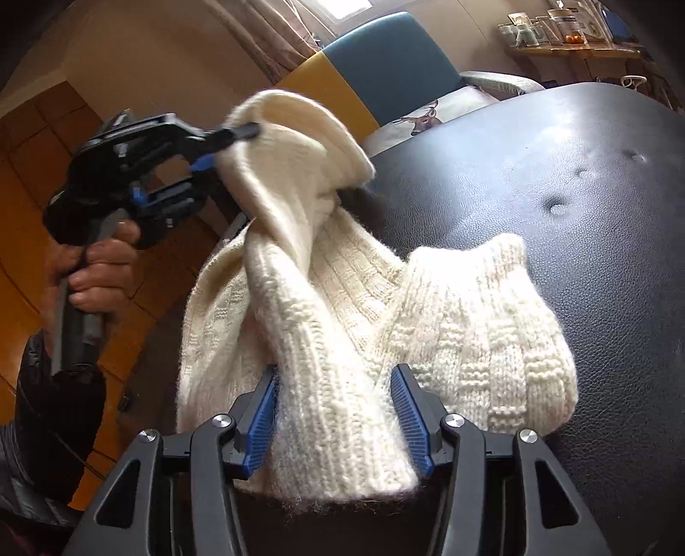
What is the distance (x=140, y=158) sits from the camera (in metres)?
0.127

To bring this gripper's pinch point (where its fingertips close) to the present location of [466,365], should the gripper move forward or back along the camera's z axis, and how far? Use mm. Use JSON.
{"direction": "back", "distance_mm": 30}

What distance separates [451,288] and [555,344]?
0.060 m

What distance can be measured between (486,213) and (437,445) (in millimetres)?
179

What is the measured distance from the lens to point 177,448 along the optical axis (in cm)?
6.1

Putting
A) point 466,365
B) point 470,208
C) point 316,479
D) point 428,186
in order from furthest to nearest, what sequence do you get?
1. point 428,186
2. point 470,208
3. point 466,365
4. point 316,479

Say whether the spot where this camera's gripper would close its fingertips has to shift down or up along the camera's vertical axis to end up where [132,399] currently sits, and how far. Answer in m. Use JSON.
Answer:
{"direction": "down", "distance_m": 0.259}

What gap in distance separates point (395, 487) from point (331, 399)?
4.0cm

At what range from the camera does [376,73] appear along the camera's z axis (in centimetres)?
67.8

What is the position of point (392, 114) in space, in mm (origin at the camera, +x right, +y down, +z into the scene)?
(201, -666, 766)

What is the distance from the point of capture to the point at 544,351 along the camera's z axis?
0.080 m

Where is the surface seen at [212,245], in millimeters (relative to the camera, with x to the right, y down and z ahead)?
(-836, -361, 1616)

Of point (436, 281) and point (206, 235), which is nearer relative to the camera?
point (436, 281)

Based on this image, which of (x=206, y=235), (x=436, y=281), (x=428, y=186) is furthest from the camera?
(x=206, y=235)

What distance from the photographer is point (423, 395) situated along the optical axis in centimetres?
9.0

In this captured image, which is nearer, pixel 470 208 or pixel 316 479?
pixel 316 479

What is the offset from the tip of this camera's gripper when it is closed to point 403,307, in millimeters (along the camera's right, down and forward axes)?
(34, -32, 5)

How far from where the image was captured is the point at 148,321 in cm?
109.7

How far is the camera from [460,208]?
0.656 feet

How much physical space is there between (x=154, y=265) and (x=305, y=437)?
152.4cm

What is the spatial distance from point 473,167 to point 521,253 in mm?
160

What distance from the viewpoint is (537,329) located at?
0.285 feet

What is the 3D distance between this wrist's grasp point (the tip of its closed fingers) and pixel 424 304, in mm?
55

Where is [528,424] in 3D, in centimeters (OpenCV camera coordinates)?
(7.3, 4.7, 7.2)

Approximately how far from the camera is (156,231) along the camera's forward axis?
19.7cm

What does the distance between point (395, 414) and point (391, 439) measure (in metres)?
0.016

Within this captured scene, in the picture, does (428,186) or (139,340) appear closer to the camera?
(428,186)
